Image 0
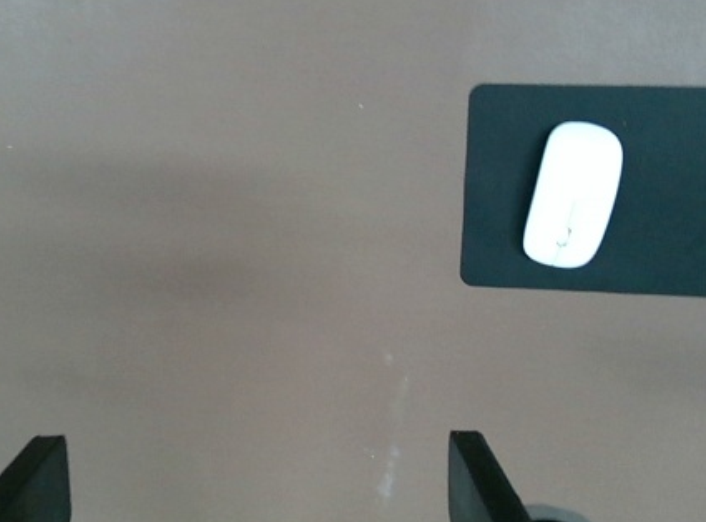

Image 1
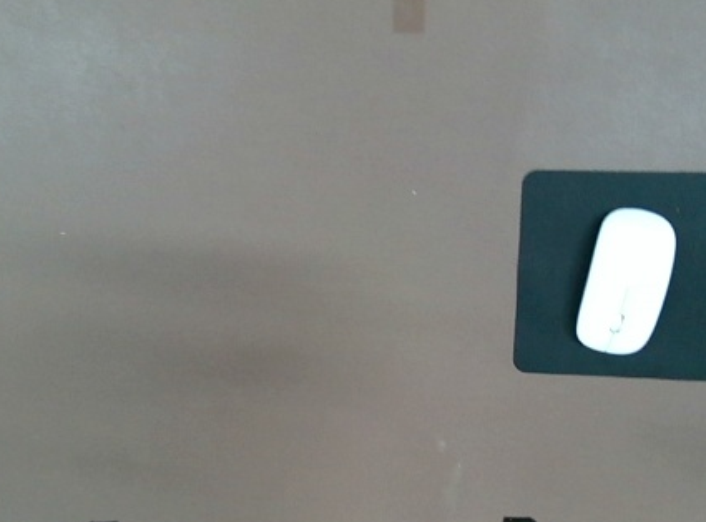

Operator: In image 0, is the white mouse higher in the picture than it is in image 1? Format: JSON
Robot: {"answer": "yes"}
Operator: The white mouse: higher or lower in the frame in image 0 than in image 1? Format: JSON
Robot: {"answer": "higher"}
